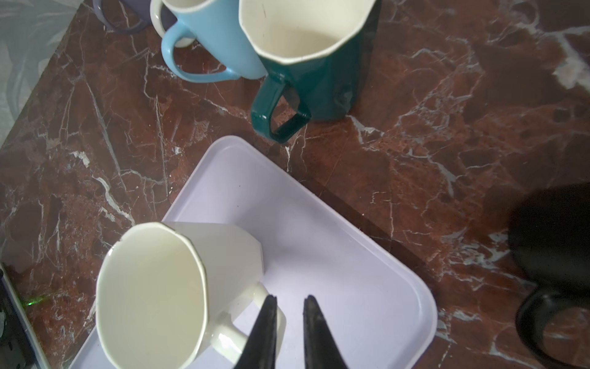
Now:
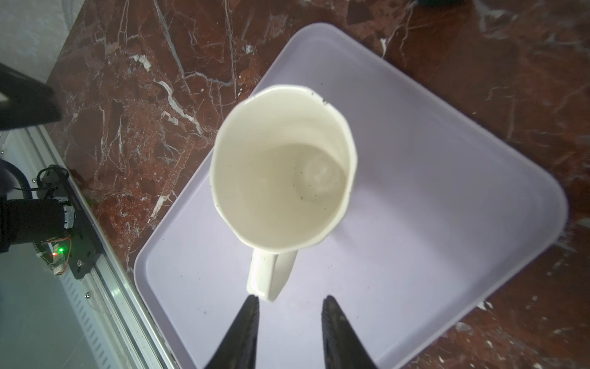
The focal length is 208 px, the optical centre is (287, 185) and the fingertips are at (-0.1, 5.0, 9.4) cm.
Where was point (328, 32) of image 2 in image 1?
[238, 142]
